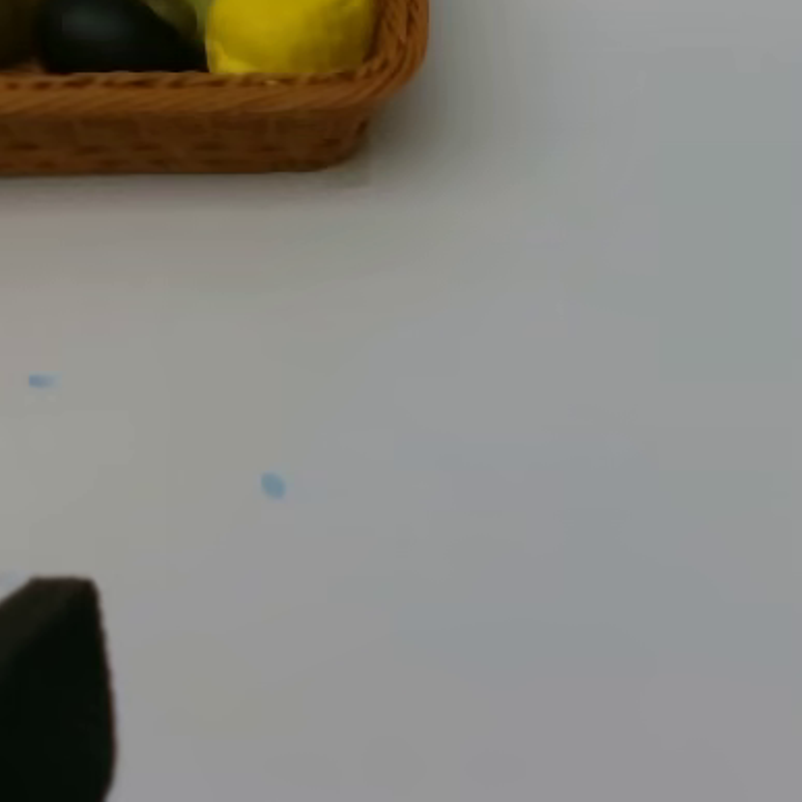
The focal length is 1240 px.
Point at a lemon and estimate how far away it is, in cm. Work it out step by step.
Location: (293, 9)
Edge pixels: (210, 9), (376, 9)
Span in pixels = 376 − 210 = 166 px
Physical span ≈ 6.8 cm
Distance from the camera = focal length × physical span ÷ span in pixels = 1240 × 6.8 ÷ 166 = 50.8 cm
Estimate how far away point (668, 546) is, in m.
0.422
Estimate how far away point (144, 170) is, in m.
0.535
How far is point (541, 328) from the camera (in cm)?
48.8
